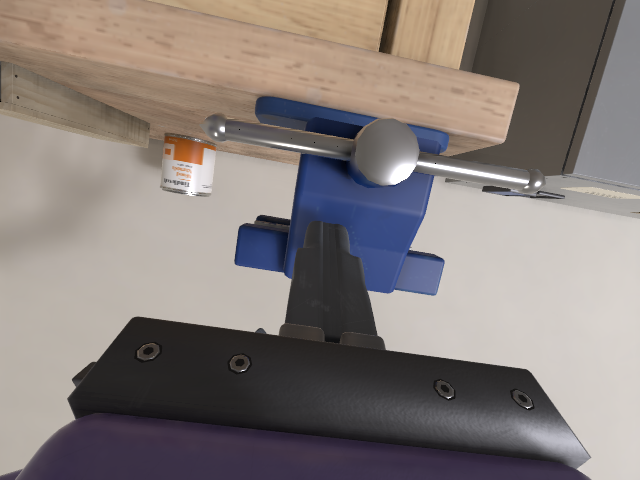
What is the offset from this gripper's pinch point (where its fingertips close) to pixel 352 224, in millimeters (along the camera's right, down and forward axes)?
(17, -12, 12)

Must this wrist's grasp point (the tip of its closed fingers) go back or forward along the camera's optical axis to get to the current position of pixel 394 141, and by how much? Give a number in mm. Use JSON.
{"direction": "back", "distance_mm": 31}

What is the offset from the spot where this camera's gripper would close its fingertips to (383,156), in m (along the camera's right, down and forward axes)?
(0.025, -0.039, -0.030)

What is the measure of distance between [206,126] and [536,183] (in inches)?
6.04

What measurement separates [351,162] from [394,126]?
24 mm

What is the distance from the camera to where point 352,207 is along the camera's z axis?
0.159 meters

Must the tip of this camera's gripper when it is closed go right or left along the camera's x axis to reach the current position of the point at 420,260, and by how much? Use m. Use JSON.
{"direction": "right", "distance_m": 0.067}

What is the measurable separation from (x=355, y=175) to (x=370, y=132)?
0.072 feet

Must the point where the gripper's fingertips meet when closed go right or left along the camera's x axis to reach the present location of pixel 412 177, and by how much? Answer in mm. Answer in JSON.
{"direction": "right", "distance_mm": 49}

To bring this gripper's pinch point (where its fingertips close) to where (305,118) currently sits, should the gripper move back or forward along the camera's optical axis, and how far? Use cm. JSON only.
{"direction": "forward", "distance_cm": 7.5}

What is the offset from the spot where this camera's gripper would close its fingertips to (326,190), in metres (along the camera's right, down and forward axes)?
(0.002, -0.030, 0.002)

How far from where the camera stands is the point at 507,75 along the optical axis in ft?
2.152

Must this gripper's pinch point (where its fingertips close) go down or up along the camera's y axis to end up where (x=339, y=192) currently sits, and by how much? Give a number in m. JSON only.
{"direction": "up", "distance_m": 0.029}

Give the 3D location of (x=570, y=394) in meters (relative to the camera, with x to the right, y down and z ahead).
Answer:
(0.890, 0.549, 1.021)

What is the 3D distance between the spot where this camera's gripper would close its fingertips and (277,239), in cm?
4.6

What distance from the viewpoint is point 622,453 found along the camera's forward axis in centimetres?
107.7

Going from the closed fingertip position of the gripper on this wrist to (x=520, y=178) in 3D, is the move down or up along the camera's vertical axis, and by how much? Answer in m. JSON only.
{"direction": "up", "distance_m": 0.032}

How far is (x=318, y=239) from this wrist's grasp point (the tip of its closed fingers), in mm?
26

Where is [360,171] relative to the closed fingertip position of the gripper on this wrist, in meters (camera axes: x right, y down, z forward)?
(0.016, -0.033, -0.028)

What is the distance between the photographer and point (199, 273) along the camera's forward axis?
87.8 cm
